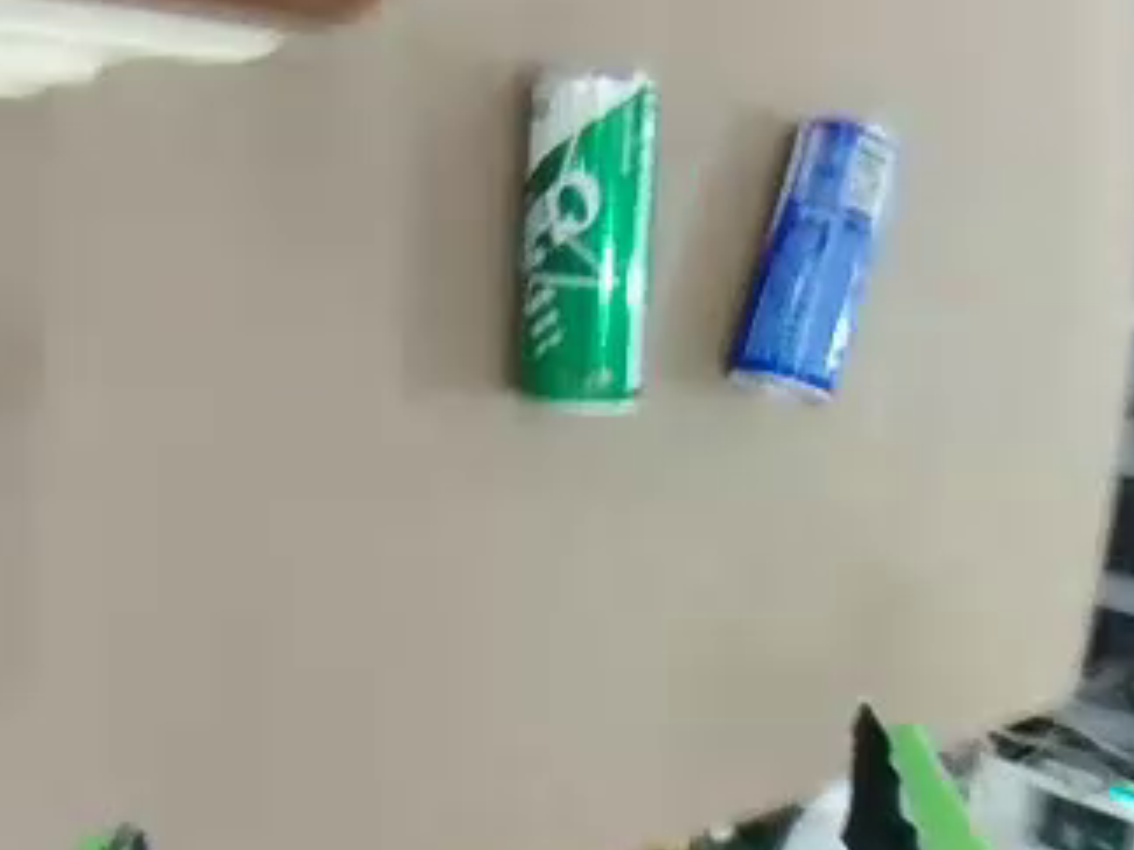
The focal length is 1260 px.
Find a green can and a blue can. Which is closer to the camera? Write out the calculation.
Green can: at (589, 183), depth ≈ 47.8 cm
Blue can: at (824, 236), depth ≈ 57.5 cm
Depths: 47.8 < 57.5
Closer: green can
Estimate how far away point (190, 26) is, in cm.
22.4
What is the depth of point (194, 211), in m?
0.427
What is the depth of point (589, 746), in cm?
60.4
